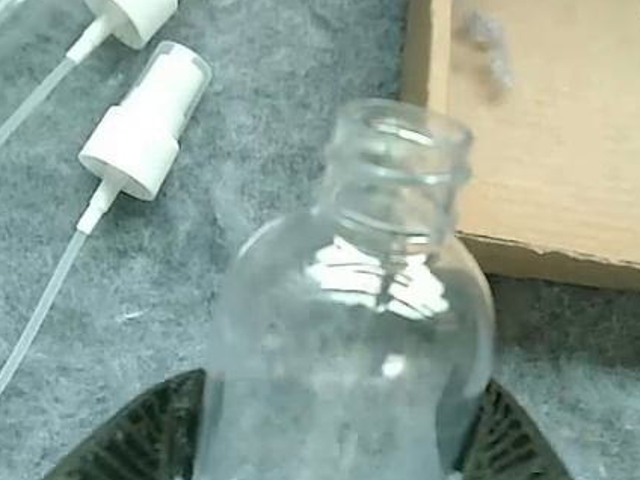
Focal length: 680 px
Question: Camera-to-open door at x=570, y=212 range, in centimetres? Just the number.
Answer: not in frame

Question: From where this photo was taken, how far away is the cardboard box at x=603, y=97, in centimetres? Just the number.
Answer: 21.8

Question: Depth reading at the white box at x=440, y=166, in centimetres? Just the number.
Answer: white box not visible

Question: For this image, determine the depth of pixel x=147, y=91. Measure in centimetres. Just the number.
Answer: 18.8

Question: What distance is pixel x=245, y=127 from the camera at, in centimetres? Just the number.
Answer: 20.5

